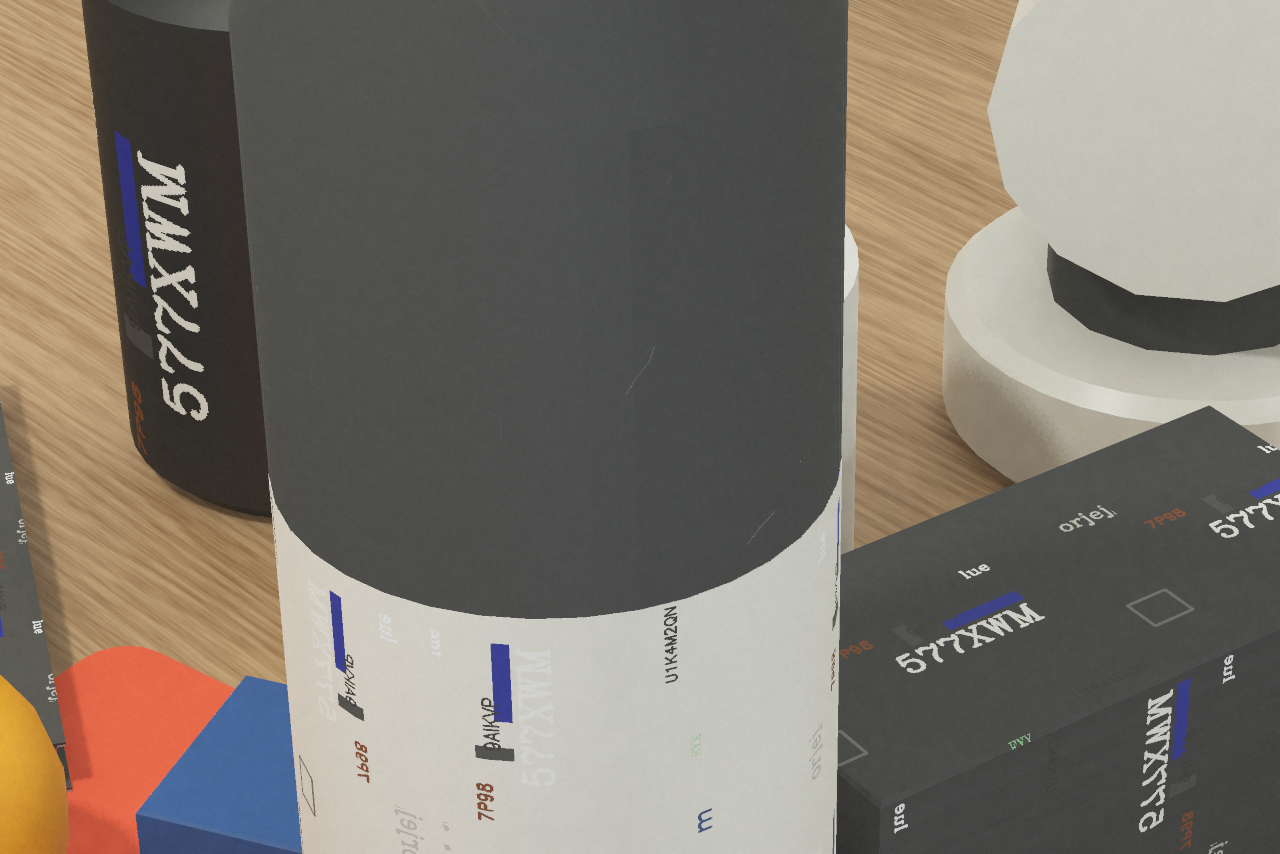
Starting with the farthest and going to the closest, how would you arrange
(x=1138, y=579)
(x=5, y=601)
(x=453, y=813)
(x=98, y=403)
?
(x=98, y=403)
(x=5, y=601)
(x=1138, y=579)
(x=453, y=813)

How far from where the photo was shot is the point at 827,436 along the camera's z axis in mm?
515

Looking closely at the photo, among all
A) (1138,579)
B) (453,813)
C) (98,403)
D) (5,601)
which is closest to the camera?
(453,813)

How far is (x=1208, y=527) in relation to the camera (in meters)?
0.67

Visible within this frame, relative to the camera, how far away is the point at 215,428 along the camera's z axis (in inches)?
31.05

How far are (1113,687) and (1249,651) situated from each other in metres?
0.03

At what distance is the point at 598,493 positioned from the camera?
487mm

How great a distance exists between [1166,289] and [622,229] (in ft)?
1.07

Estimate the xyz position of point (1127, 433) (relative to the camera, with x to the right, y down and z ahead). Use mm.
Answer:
(109, 1, 779)

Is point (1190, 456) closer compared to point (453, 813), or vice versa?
point (453, 813)

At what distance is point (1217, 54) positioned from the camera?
736 mm

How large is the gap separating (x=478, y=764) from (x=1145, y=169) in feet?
0.97

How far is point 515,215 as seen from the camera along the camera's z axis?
1.517 feet

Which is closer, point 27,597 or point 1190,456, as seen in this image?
point 1190,456

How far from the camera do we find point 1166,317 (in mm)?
788

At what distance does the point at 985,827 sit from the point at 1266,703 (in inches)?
2.62

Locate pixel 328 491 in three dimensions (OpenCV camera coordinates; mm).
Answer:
(-45, 9, 502)

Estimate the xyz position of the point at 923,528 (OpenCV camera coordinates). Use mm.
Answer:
(54, 19, 666)

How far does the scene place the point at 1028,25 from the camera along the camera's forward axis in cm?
74.2

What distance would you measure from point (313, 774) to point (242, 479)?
0.848 feet

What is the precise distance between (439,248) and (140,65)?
0.29 meters

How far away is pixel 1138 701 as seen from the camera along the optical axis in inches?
24.53
